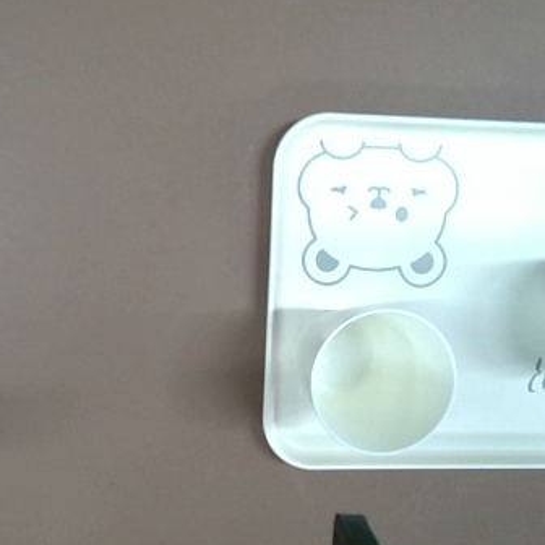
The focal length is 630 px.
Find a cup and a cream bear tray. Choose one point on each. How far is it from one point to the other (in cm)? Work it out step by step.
Cup: at (385, 367), depth ≈ 40.2 cm
Cream bear tray: at (461, 223), depth ≈ 40.1 cm
Gap across the image ≈ 10.5 cm
Depth gap = 40.2 - 40.1 = 0.1 cm
Distance = √(gap across the image² + depth gap²) = √(10.5² + 0.1²) = 10.5 cm
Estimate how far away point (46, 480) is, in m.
0.40
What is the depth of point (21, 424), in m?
0.40
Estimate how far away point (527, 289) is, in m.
0.41
